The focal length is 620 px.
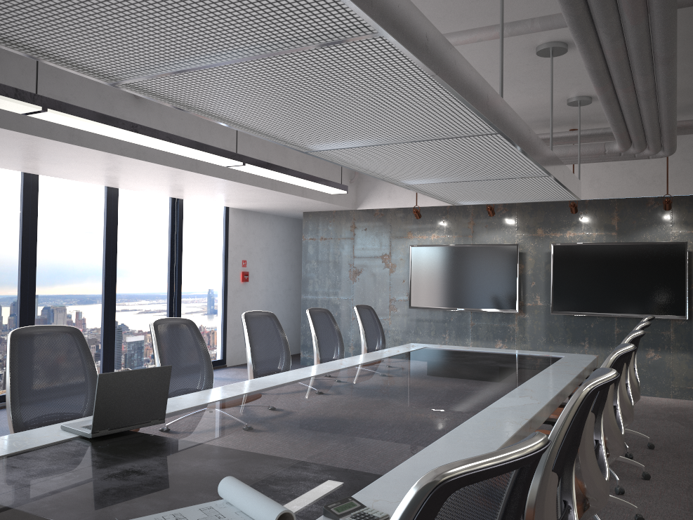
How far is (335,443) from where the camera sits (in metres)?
2.62

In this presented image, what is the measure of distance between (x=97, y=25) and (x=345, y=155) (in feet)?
7.84

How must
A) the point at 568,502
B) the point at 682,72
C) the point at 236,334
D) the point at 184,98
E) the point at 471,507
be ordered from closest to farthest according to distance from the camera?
the point at 471,507, the point at 568,502, the point at 184,98, the point at 682,72, the point at 236,334

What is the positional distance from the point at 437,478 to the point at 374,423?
2083 millimetres

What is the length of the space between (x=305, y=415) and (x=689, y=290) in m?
6.37

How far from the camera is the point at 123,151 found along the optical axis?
18.9 ft

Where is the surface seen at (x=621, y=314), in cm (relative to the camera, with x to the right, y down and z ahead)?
(350, 70, 793)

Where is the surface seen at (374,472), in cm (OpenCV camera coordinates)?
(10, 77, 224)

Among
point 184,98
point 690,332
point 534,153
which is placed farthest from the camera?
point 690,332

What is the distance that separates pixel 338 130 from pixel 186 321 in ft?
5.52

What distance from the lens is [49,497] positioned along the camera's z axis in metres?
1.95

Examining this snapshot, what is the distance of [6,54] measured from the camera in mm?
4750

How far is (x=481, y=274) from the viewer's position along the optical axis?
347 inches

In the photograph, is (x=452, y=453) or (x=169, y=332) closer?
(x=452, y=453)

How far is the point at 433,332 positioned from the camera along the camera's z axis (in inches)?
364

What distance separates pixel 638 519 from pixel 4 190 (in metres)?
6.68

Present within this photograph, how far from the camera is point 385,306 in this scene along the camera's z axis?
9.62 m

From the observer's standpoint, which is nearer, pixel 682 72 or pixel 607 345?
pixel 682 72

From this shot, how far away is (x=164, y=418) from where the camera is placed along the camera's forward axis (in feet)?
9.55

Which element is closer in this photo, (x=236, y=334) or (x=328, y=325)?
(x=328, y=325)

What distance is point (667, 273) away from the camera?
7.70m

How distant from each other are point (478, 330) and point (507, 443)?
633 centimetres

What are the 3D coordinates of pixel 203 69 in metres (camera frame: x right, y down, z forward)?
(-0.60, -0.80, 2.61)
